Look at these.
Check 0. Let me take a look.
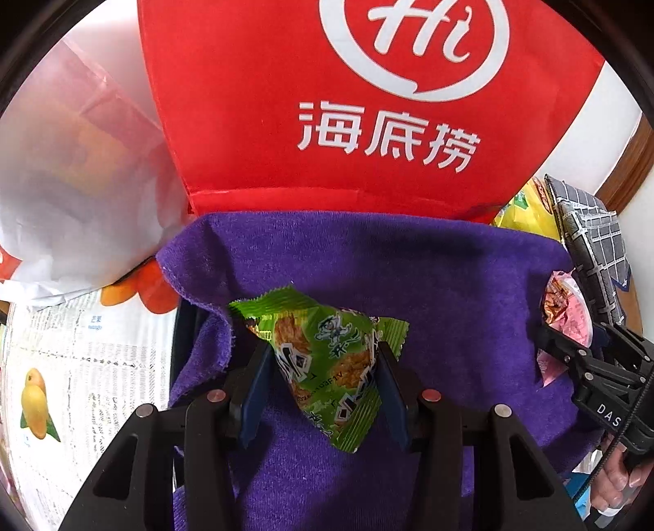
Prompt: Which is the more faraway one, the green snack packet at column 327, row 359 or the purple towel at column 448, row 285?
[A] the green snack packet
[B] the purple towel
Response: [B] the purple towel

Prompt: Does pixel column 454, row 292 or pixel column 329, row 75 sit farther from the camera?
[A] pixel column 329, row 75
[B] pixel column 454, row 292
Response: [B] pixel column 454, row 292

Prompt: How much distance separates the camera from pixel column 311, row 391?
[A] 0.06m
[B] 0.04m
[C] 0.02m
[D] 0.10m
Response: [D] 0.10m

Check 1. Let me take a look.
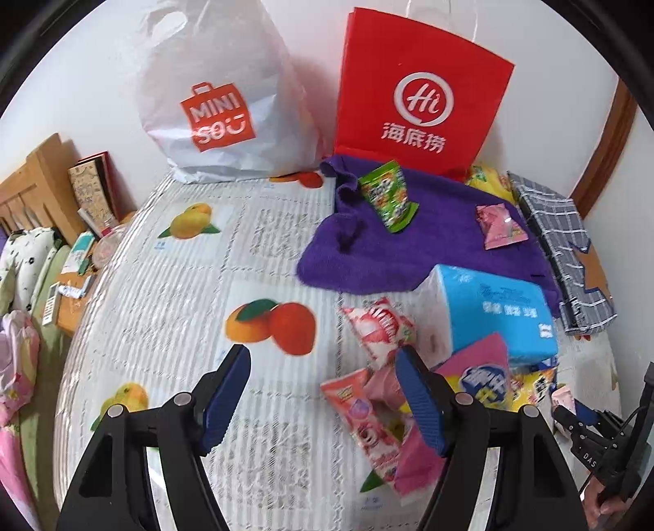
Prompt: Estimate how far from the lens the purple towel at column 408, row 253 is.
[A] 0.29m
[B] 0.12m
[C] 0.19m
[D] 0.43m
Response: [A] 0.29m

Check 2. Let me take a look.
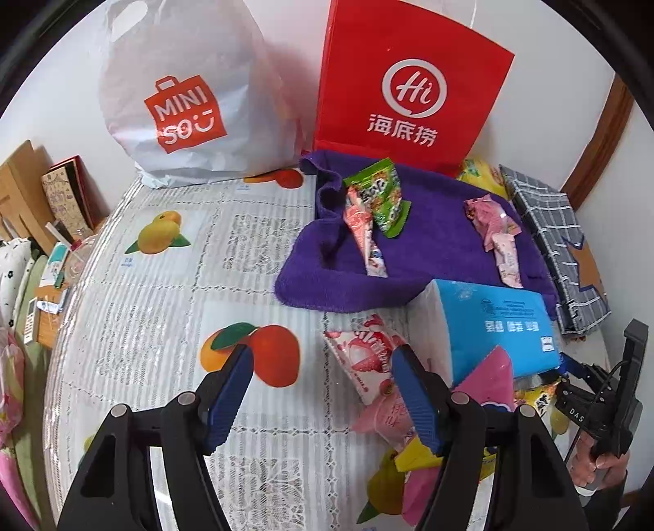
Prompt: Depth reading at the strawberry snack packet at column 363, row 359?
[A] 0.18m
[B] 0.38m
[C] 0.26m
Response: [A] 0.18m

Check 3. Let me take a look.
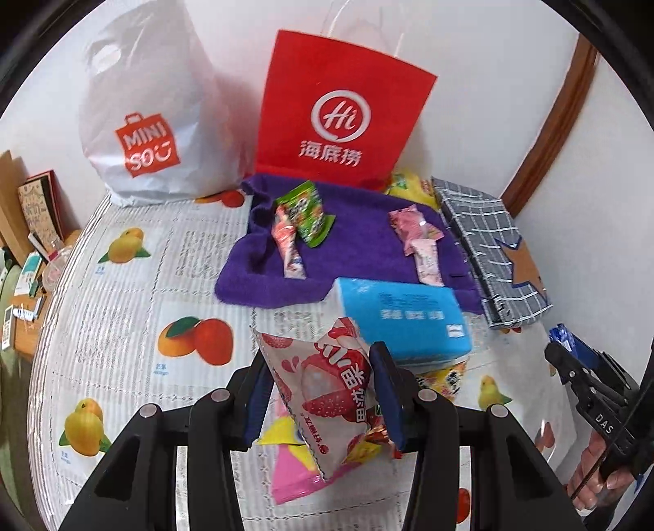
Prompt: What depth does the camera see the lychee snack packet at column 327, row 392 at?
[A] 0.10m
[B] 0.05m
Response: [A] 0.10m

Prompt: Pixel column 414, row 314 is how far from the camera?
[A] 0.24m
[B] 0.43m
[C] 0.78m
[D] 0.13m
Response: [A] 0.24m

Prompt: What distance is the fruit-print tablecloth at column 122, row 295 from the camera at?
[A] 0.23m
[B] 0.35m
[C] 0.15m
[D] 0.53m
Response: [A] 0.23m

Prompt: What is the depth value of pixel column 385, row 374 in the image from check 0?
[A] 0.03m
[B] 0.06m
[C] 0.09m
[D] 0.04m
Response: [C] 0.09m

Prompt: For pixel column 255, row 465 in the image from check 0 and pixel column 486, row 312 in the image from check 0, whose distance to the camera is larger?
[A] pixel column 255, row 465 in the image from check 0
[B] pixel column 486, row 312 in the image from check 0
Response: [B] pixel column 486, row 312 in the image from check 0

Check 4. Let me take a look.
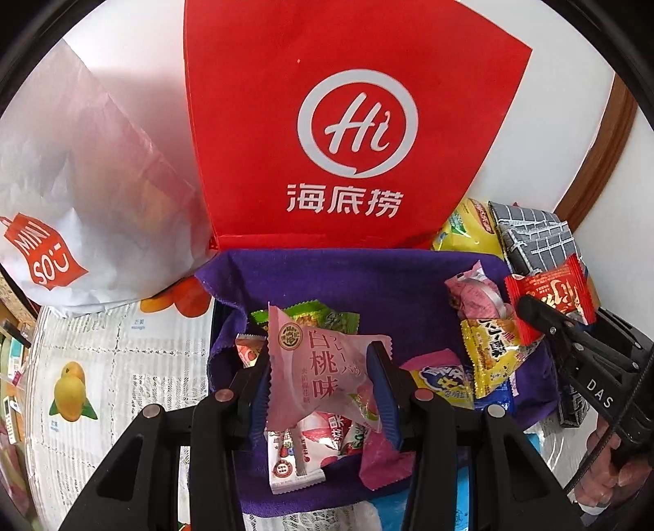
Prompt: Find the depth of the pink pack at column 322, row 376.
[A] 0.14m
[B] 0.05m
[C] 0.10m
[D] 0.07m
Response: [C] 0.10m

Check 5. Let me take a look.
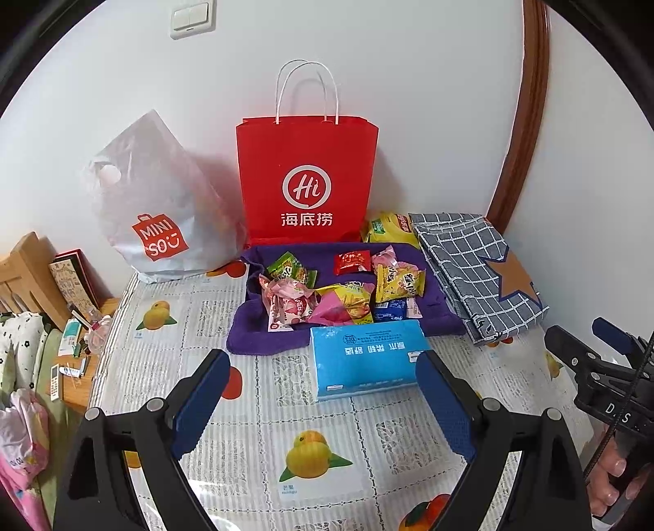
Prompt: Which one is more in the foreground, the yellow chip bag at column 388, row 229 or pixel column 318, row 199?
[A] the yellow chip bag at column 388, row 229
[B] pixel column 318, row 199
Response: [B] pixel column 318, row 199

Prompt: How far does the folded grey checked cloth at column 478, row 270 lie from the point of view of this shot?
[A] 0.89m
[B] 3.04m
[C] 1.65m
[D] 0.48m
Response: [D] 0.48m

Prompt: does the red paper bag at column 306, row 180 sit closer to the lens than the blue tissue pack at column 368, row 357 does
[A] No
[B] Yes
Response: [A] No

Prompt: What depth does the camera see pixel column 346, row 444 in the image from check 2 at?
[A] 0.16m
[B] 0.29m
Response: [A] 0.16m

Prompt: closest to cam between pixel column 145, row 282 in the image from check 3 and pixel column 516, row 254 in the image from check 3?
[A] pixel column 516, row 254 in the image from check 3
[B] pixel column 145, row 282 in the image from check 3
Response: [B] pixel column 145, row 282 in the image from check 3

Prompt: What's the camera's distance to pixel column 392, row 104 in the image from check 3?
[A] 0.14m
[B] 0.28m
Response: [B] 0.28m

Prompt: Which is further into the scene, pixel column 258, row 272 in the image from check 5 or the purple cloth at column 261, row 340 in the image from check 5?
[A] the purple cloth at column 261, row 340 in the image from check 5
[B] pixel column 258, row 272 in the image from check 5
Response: [B] pixel column 258, row 272 in the image from check 5

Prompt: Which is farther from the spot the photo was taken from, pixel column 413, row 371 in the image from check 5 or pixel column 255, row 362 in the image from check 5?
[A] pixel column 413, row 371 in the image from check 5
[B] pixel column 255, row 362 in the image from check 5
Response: [B] pixel column 255, row 362 in the image from check 5

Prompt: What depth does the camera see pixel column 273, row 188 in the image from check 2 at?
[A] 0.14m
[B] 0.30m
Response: [B] 0.30m

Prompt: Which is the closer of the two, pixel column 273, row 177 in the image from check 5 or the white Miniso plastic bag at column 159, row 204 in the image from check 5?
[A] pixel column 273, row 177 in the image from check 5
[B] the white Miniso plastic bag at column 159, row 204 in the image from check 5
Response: [B] the white Miniso plastic bag at column 159, row 204 in the image from check 5

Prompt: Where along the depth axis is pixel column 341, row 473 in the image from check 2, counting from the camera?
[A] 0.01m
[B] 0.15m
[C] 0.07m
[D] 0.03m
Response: [B] 0.15m

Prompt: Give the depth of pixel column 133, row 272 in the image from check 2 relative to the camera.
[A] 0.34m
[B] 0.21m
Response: [B] 0.21m

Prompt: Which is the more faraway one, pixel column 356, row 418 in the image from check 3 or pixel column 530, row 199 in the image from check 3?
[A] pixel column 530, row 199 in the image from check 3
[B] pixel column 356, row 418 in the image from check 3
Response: [A] pixel column 530, row 199 in the image from check 3

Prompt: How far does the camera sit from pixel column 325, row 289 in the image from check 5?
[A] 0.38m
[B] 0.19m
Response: [A] 0.38m

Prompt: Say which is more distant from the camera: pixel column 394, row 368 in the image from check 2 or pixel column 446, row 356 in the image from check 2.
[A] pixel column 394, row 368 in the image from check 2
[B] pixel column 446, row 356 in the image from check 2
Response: [B] pixel column 446, row 356 in the image from check 2

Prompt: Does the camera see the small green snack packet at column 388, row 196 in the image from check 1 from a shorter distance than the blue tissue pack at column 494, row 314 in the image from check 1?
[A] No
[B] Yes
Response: [A] No

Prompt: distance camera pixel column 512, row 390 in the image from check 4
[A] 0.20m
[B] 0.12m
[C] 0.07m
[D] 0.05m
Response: [A] 0.20m

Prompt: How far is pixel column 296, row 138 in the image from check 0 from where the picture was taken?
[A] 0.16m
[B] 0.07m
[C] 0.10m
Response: [C] 0.10m

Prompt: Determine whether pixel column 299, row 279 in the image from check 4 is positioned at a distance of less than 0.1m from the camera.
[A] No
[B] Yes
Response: [A] No

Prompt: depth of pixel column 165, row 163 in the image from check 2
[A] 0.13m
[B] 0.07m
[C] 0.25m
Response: [C] 0.25m

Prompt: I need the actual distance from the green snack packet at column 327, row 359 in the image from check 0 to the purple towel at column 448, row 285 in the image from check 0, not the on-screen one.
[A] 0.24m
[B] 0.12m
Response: [B] 0.12m

